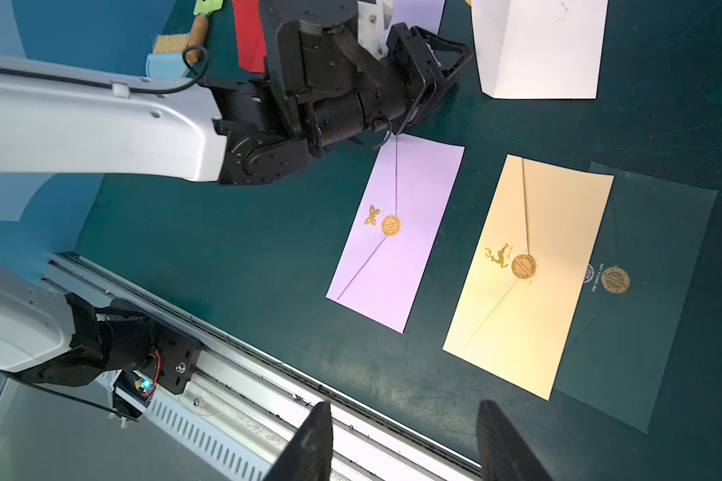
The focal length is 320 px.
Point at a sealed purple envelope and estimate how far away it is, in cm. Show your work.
Position in the image: (401, 232)
Edge pixels: (364, 315), (425, 139)
Apparent size = sqrt((425 - 364)^2 + (315 - 139)^2) = 186 px
Actual size: about 22.1 cm
Depth = focal length * actual size / apparent size = 320 * 22.1 / 186 = 38.0 cm
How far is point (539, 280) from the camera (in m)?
0.34
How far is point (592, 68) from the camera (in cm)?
36.6
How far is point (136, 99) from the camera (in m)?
0.22
